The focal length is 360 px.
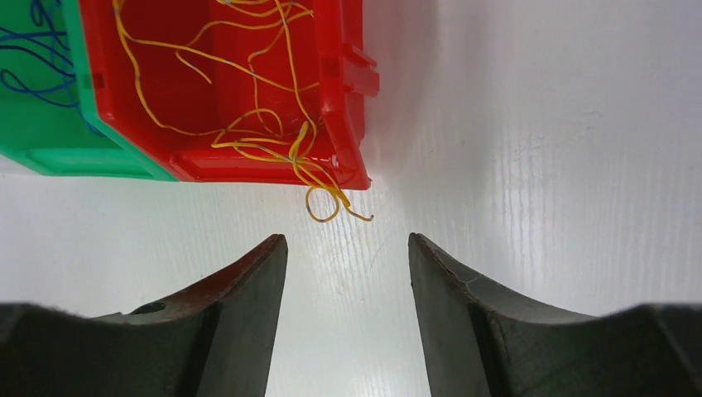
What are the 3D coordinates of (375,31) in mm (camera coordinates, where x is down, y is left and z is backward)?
(-93, -15, -198)

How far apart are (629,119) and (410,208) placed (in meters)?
0.117

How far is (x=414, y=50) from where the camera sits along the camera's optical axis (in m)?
0.194

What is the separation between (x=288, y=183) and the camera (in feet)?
0.634

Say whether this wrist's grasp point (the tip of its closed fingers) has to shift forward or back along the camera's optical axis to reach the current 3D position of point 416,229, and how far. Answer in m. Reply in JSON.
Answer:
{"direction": "forward", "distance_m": 0.067}

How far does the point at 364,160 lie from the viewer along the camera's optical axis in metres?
0.216

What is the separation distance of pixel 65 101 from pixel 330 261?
0.731 feet

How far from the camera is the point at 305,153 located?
0.170m

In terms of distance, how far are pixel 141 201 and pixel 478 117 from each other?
25.0 cm

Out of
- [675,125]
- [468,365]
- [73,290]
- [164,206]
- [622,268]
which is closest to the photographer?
[468,365]

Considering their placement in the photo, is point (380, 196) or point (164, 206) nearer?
point (380, 196)

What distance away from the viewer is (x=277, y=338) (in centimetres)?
26.6

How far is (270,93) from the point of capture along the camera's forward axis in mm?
218

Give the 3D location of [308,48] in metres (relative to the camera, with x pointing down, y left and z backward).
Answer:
(-0.086, 0.023, -0.203)

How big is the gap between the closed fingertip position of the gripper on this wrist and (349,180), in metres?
0.041

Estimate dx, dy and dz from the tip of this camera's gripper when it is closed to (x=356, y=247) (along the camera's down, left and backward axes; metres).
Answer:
(0.014, -0.006, -0.081)

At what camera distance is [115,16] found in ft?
0.530

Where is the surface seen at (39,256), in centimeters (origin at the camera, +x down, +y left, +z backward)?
(5.3, 28.5, -32.6)

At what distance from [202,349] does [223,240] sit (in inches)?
8.11

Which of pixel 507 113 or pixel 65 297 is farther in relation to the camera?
pixel 65 297

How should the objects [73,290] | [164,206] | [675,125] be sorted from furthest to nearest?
[73,290]
[164,206]
[675,125]

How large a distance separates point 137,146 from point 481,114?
0.601ft

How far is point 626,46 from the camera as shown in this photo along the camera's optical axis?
0.547ft

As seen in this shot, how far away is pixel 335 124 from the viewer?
14.4 cm

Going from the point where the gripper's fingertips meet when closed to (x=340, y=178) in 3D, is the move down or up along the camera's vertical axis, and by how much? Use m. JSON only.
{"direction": "up", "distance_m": 0.027}

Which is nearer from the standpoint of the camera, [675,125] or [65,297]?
[675,125]

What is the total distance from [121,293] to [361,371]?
0.707 ft
